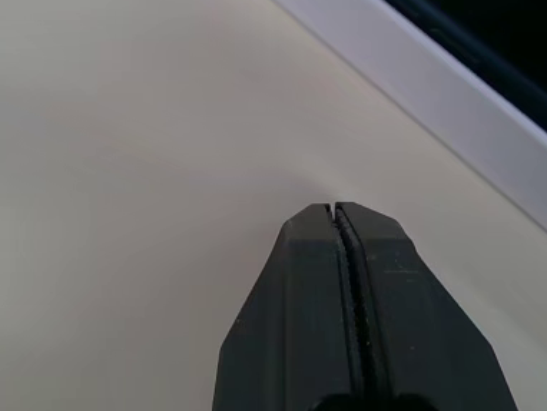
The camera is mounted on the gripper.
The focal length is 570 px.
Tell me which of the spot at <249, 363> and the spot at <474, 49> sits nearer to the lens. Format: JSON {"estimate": "spot at <249, 363>"}
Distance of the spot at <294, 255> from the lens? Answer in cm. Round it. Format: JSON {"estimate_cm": 7}
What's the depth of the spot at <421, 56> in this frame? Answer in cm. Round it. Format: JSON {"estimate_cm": 10}
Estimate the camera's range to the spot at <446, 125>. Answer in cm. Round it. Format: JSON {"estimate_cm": 11}
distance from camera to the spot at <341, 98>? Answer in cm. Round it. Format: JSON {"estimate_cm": 11}
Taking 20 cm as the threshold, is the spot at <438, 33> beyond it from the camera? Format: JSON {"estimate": false}
